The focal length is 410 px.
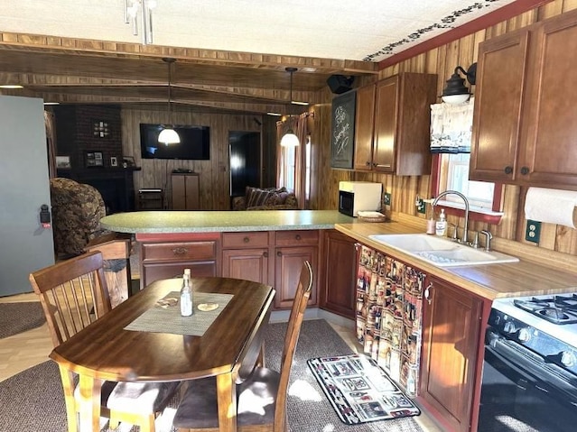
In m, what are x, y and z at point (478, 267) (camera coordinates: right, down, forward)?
(1.01, 0.27, 2.17)

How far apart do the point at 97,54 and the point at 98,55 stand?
8cm

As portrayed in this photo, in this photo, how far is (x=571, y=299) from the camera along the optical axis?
67.8 inches

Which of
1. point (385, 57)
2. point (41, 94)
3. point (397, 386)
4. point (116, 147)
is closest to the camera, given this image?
point (397, 386)

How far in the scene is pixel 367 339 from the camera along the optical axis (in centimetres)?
302

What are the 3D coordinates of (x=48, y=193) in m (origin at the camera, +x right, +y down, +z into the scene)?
(-2.62, -0.25, 4.44)

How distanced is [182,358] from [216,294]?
0.68m

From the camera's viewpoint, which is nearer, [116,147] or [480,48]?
[480,48]

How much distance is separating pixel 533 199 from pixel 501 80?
63cm

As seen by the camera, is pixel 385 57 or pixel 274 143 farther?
pixel 274 143

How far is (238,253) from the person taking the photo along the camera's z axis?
3.46 metres

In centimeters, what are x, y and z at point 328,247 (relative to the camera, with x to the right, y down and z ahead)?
(35, 28, 363)

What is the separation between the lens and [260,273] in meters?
3.54

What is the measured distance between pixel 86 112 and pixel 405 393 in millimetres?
7959

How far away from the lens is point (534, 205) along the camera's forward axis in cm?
207

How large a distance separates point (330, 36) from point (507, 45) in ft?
4.77

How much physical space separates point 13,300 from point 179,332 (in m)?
3.54

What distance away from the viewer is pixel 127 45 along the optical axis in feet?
11.2

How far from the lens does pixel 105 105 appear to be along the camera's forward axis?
8481mm

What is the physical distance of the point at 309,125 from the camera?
5.96 meters

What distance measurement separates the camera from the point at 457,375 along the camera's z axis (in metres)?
2.02

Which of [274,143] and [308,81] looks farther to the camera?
[274,143]

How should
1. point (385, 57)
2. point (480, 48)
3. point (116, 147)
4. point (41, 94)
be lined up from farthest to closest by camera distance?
point (116, 147) > point (41, 94) > point (385, 57) > point (480, 48)
